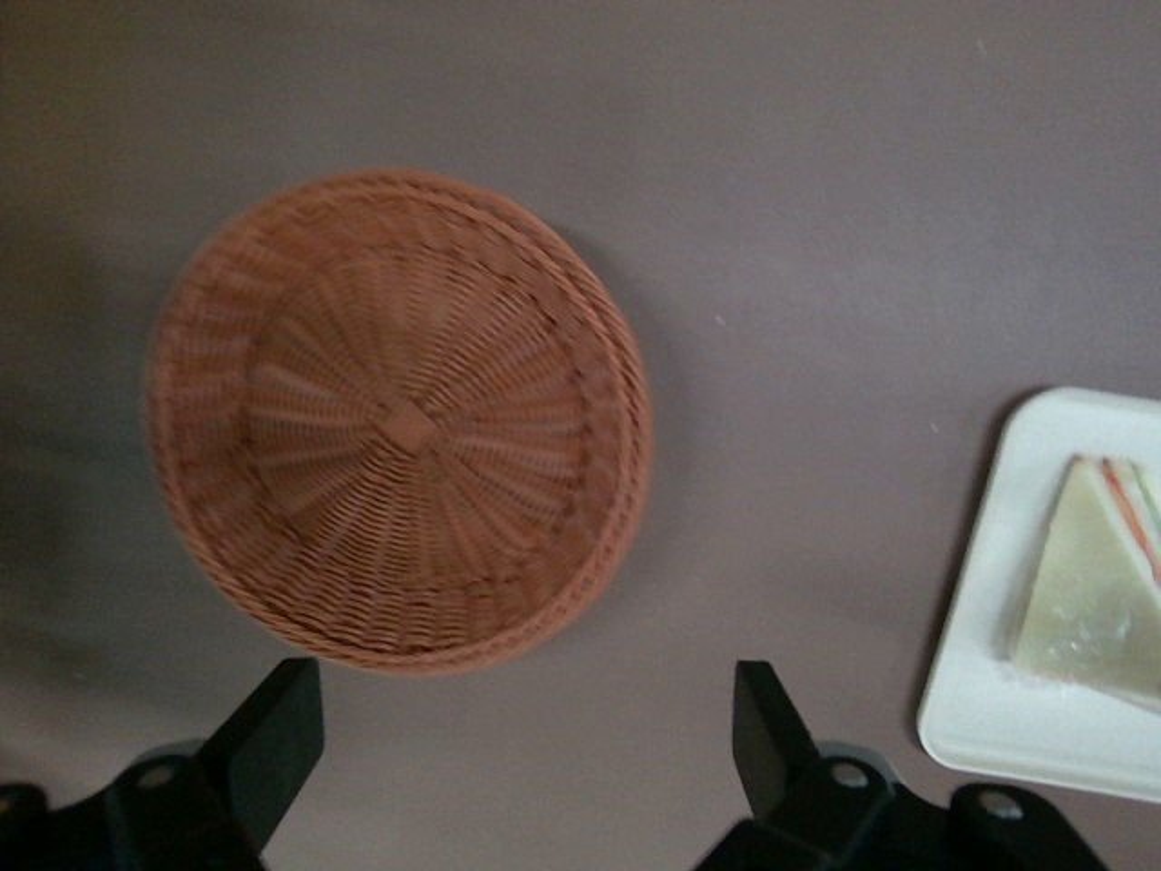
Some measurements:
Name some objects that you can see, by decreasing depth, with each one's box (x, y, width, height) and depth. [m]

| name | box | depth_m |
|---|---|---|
| white plate | [918, 388, 243, 414] | 0.476 |
| sandwich | [1010, 455, 151, 253] | 0.457 |
| brown wicker basket | [147, 171, 504, 502] | 0.440 |

